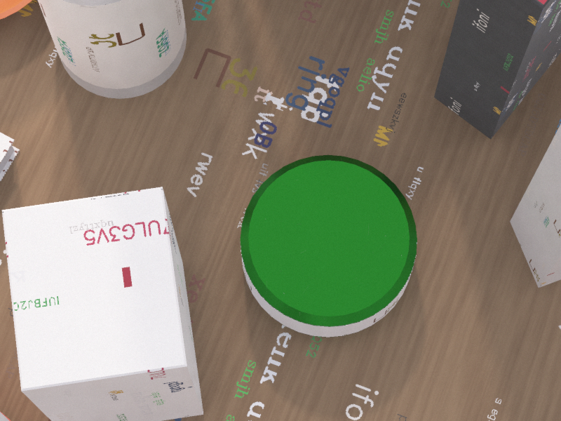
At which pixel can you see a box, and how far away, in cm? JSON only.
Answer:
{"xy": [102, 309], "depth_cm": 65.0}

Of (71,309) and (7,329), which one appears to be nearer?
(71,309)

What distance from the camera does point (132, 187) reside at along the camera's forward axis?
2.645ft

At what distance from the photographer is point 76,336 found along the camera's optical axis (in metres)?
0.647

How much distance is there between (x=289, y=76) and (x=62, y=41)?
12.4cm

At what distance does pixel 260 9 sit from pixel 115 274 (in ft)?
0.749

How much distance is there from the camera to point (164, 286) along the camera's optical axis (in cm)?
65.2

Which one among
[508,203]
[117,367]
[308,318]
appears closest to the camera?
[117,367]

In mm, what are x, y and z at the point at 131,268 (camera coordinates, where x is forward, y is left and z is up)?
(654, 61, -24)

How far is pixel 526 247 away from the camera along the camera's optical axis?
30.93 inches

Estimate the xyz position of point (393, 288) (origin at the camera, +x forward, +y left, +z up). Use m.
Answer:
(0.757, -0.054, -0.037)

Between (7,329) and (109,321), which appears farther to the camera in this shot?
(7,329)

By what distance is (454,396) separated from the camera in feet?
2.551

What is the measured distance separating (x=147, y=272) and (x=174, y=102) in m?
0.183

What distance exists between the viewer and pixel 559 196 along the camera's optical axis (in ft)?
2.271

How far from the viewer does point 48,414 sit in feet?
2.316

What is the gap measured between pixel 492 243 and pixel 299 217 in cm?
10.3

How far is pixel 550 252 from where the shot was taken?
0.742 meters
